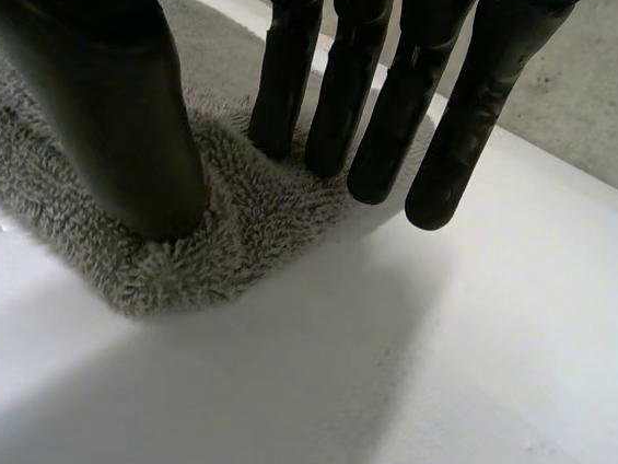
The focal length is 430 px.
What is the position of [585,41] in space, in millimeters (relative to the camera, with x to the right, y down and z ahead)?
(342, -236, 533)

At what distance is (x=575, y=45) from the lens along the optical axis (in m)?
0.539

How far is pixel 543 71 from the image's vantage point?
0.564 metres

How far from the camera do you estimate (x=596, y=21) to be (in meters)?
0.523

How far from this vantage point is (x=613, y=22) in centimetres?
51.5

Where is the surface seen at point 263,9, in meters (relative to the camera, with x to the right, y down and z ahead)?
(-0.084, -0.406, 0.772)

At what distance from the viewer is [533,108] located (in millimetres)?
579

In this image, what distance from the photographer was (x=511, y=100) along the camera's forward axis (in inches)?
23.29

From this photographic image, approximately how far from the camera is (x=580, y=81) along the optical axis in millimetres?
544

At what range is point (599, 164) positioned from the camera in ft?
1.804

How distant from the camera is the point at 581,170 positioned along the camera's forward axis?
56.2cm

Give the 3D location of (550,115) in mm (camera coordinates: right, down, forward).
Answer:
(318, -154, 570)
